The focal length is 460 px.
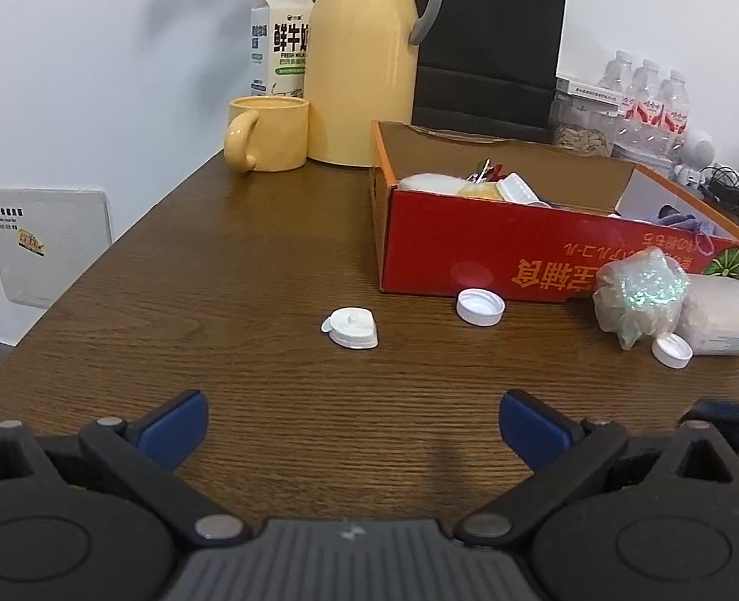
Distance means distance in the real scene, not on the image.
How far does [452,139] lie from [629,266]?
0.866ft

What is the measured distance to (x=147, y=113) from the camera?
747 millimetres

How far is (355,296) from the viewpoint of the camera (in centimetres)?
29.4

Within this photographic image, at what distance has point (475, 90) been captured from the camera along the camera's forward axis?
614 mm

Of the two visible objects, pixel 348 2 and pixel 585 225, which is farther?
pixel 348 2

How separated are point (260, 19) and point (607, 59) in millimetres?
601

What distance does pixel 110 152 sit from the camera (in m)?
0.786

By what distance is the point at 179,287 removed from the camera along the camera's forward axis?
282 mm

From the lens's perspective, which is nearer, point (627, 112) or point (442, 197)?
point (442, 197)

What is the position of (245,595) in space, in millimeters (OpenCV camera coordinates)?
(-15, 36, 46)

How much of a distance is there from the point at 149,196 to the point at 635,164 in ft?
2.809

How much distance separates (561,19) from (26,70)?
3.386ft

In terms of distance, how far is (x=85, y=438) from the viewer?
0.263ft

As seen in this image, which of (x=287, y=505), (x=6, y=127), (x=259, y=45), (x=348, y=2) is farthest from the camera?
(x=6, y=127)

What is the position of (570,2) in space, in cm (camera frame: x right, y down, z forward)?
(35.6, -51.2, 61.5)

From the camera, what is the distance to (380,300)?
292 mm

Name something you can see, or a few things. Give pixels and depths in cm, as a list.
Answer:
- open red cardboard box (541, 251): 28.0 cm
- milk carton (281, 37): 52.4 cm
- glittery bag (640, 294): 24.1 cm
- black paper bag (492, 30): 56.8 cm
- yellow mug (269, 135): 47.6 cm
- white wrapped pack (725, 319): 24.8 cm

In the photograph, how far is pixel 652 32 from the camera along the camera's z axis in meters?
0.622
